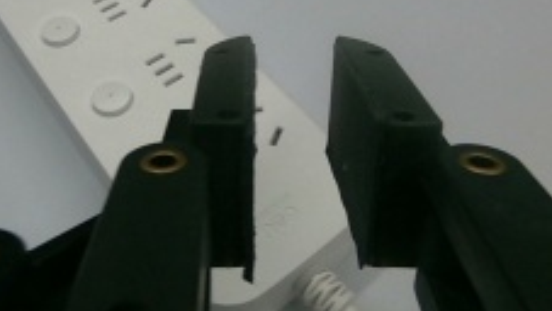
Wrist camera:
The point at (98,93) lies at roughly 0.186 meters from the camera.
The distance between the lens and the point at (198,173) is 0.075 meters.
The point at (81,146) has a depth from the camera of 0.196 meters.
The camera sees the point at (132,3) at a depth of 0.211 meters.
The distance separating the point at (528,15) and the point at (88,100) is roughly 0.211 meters.
Measured from the camera, the point at (528,15) is 0.259 meters away.
The point at (88,100) and the point at (91,258) differ in depth, and the closer of them is the point at (91,258).
